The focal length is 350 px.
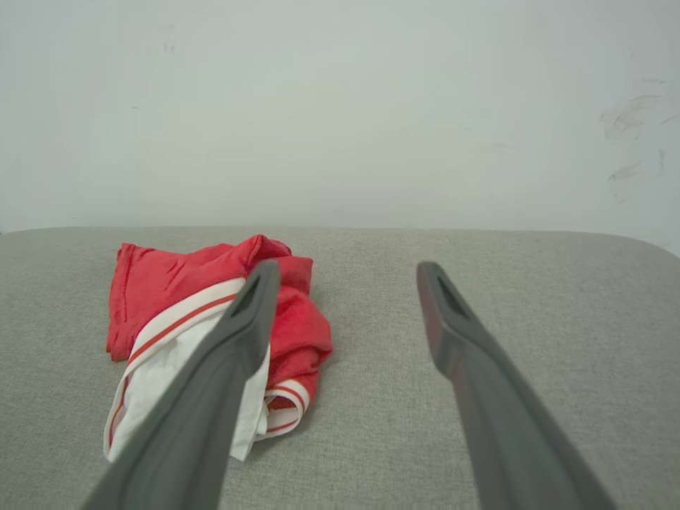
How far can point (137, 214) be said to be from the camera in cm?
76.6

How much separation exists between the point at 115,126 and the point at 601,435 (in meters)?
0.841

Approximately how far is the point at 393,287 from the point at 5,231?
3.465 feet

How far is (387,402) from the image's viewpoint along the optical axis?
254 mm

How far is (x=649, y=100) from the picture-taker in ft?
1.648

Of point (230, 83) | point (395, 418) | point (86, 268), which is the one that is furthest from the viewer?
point (230, 83)

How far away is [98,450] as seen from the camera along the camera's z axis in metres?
0.241

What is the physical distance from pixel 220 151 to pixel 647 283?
0.672m

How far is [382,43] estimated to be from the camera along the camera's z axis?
520 mm

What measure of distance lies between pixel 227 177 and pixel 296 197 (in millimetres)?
143

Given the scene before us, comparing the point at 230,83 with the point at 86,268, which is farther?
the point at 230,83

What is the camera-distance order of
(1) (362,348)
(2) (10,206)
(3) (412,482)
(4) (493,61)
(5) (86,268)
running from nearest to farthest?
(3) (412,482), (1) (362,348), (5) (86,268), (4) (493,61), (2) (10,206)

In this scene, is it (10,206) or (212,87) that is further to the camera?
(10,206)

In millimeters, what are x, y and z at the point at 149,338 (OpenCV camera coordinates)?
(-121, 53, 218)

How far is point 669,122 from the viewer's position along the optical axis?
0.514m

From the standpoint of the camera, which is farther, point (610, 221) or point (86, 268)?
point (610, 221)

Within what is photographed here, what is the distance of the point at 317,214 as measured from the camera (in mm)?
696

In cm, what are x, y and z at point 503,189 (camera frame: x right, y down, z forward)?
(29.4, -11.8, 61.2)

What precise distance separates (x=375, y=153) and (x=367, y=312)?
0.366m

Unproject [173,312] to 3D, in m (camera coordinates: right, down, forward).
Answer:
(-0.109, 0.038, 0.225)

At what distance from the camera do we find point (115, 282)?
0.392m

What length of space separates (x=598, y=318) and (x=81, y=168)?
3.039 ft

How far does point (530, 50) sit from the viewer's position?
0.496 m
